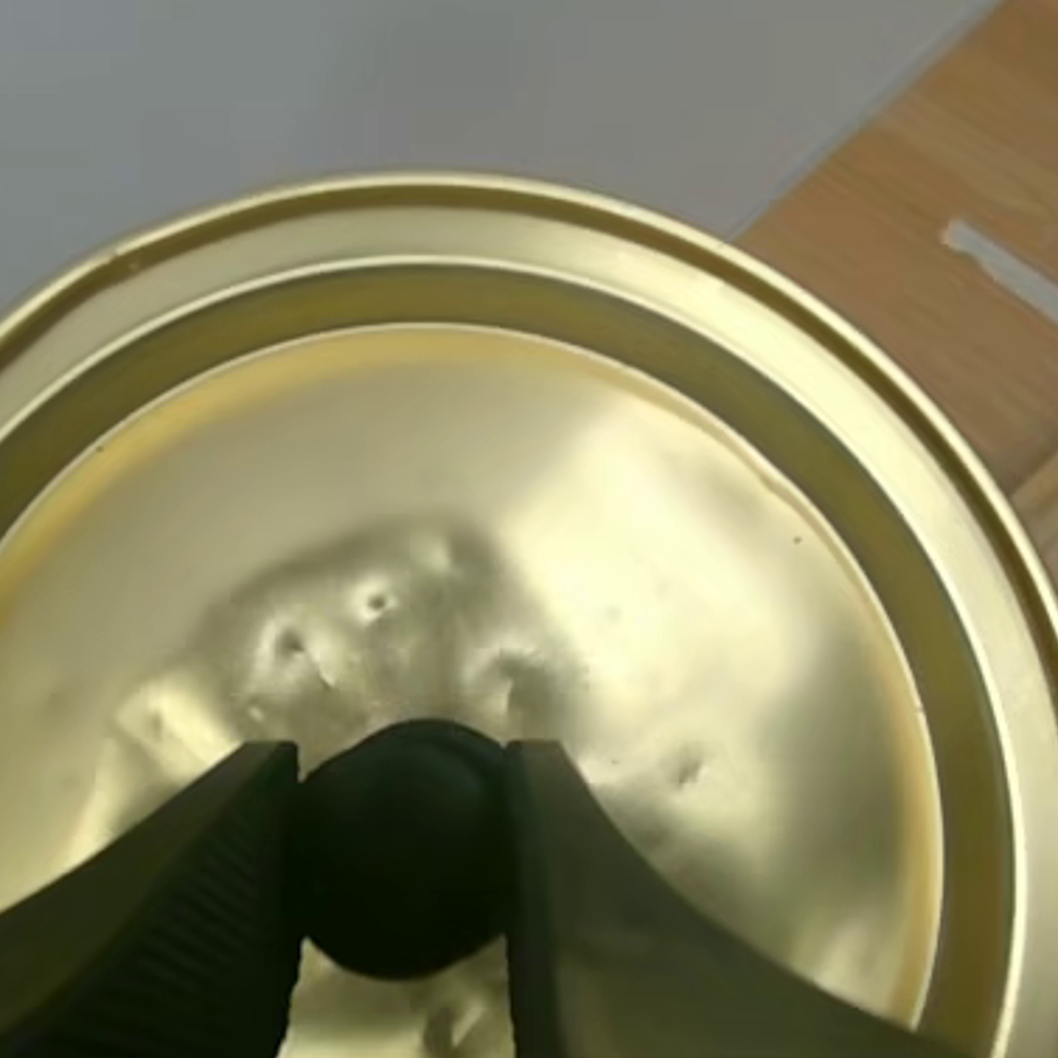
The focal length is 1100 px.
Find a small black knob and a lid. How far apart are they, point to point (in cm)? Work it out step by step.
Small black knob: pixel (397, 865), depth: about 11.6 cm
Lid: pixel (340, 458), depth: about 15.0 cm
Gap in the image plane: about 4.6 cm
Depth gap = 15.0 - 11.6 = 3.4 cm
Straight-line distance = sqrt(gap in the image plane^2 + depth gap^2) = sqrt(4.6^2 + 3.4^2) = 5.7 cm
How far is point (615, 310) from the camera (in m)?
0.148
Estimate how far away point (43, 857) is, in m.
0.142
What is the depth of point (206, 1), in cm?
40.5
